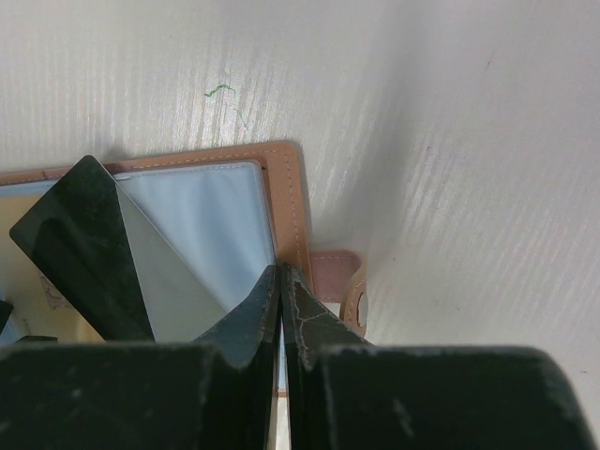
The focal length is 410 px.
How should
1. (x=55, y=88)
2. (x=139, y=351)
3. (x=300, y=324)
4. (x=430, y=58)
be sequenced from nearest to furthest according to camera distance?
(x=139, y=351)
(x=300, y=324)
(x=430, y=58)
(x=55, y=88)

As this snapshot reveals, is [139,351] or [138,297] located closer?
[139,351]

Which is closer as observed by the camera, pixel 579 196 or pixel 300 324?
pixel 300 324

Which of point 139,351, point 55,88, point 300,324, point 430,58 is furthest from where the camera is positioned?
point 55,88

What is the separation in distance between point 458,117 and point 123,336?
5.84 inches

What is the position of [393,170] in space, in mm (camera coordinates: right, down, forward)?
(31, -18, 136)

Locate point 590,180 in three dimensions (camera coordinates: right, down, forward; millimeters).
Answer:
(90, -14, 129)

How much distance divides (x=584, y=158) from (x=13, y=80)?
0.20 m

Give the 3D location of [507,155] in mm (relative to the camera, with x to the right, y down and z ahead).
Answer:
(65, -22, 130)

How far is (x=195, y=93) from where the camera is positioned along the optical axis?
0.450ft

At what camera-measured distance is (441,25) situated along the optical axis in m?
0.12

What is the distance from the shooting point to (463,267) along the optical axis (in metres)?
0.14

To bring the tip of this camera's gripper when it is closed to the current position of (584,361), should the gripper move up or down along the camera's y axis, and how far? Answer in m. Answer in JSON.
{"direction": "down", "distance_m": 0.032}

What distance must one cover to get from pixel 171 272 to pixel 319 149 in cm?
7.1

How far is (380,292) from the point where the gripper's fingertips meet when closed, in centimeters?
3.8

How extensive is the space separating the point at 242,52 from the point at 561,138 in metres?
0.10

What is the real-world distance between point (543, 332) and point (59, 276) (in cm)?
18.4

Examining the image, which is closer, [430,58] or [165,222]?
[430,58]

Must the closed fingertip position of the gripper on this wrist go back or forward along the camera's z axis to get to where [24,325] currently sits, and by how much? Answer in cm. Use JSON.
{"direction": "forward", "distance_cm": 2.3}

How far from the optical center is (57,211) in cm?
14.7

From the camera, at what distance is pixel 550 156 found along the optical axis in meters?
0.13

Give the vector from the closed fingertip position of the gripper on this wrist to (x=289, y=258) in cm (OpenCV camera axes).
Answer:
(0.4, -0.5, -0.1)

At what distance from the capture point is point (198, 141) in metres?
0.14

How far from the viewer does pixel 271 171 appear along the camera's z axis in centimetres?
14.0

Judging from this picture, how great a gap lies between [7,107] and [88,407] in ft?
0.54

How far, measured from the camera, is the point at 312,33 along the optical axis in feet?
0.41

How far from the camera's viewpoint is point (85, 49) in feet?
0.45
